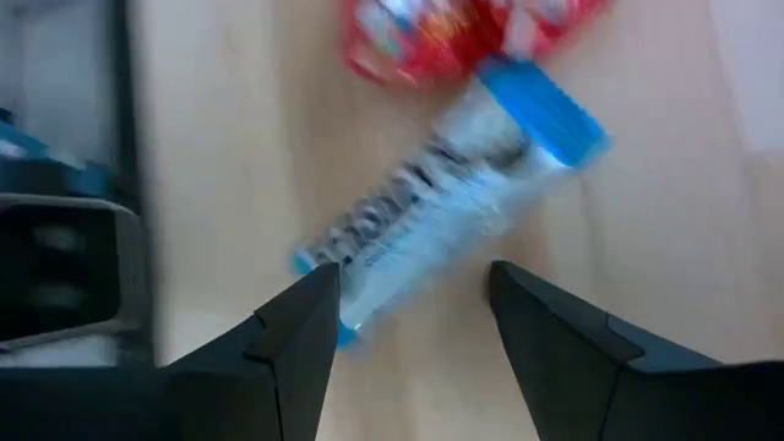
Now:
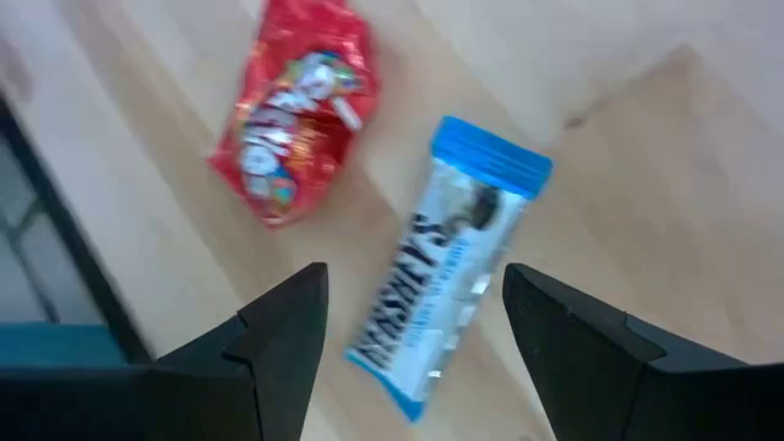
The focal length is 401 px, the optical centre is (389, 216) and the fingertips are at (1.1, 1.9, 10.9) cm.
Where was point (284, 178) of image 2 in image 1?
[406, 33]
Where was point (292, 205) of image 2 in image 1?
[402, 67]
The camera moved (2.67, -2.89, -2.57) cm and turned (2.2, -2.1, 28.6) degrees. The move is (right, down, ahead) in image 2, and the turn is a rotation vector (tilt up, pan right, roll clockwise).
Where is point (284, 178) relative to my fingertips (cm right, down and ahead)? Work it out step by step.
Match in image 1: (406, 33)
Lens distortion: small
With the camera's turn undone = (406, 33) rotated by (-2.2, 2.1, -28.6) degrees = (335, 61)
Parallax in y = 61 − 178 = -117 px
Pixels from centre = 61 − 216 = -155 px
Depth = (focal length × move down − pixels from centre × move ahead) ÷ parallax = (401 × (-2.89) − (-155) × (-2.57)) ÷ (-117) = (-1158.89 − 398.35) ÷ (-117) = -1557.24 ÷ (-117) = 13.3 cm
Right of the camera = (x − centre x) × depth ÷ focal length = (284 − 389) × 13.3 ÷ 401 = -3.5 cm
Down from the camera = (y − centre y) × depth ÷ focal length = (178 − 216) × 13.3 ÷ 401 = -1.3 cm
From the fingertips = (right, down, depth) − fingertips = (-3.5, -1.3, 13.3) − (1.1, 1.9, 10.9) = (-4.6, -3.2, 2.4) cm
Between the fingers? no
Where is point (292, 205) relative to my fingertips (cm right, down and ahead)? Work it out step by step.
Match in image 1: (402, 67)
Lens distortion: small
With the camera's turn undone = (402, 67) rotated by (-2.2, 2.1, -28.6) degrees = (348, 92)
Parallax in y = 92 − 205 = -113 px
Pixels from centre = 92 − 216 = -124 px
Depth = (focal length × move down − pixels from centre × move ahead) ÷ parallax = (401 × (-2.89) − (-124) × (-2.57)) ÷ (-113) = (-1158.89 − 318.68) ÷ (-113) = -1477.57 ÷ (-113) = 13.1 cm
Right of the camera = (x − centre x) × depth ÷ focal length = (292 − 389) × 13.1 ÷ 401 = -3.2 cm
Down from the camera = (y − centre y) × depth ÷ focal length = (205 − 216) × 13.1 ÷ 401 = -0.4 cm
From the fingertips = (right, down, depth) − fingertips = (-3.2, -0.4, 13.1) − (1.1, 1.9, 10.9) = (-4.3, -2.3, 2.2) cm
Between the fingers? no
